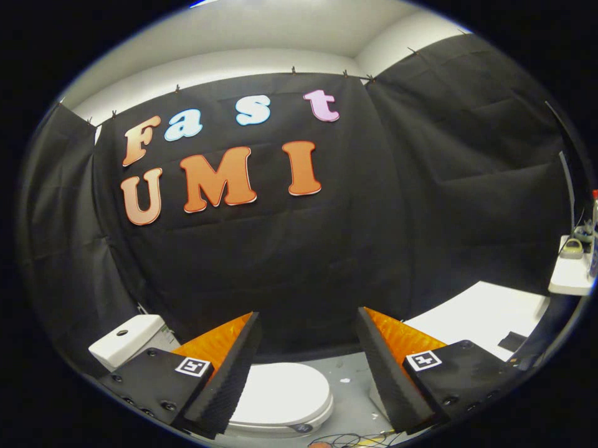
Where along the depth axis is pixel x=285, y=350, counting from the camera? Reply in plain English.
The depth of pixel x=285, y=350 is 98.5 centimetres.
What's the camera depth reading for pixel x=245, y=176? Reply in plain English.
In camera coordinates, pixel x=245, y=176 has a depth of 105.1 centimetres.
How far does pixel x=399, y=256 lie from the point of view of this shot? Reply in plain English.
Along the camera's viewing axis, pixel x=399, y=256 is 111.7 centimetres out.
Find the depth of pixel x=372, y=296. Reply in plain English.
The scene depth at pixel x=372, y=296 is 106.9 centimetres.
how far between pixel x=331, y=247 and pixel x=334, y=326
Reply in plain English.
In the real scene, pixel x=331, y=247 and pixel x=334, y=326 are separated by 53.4 centimetres, point to point.
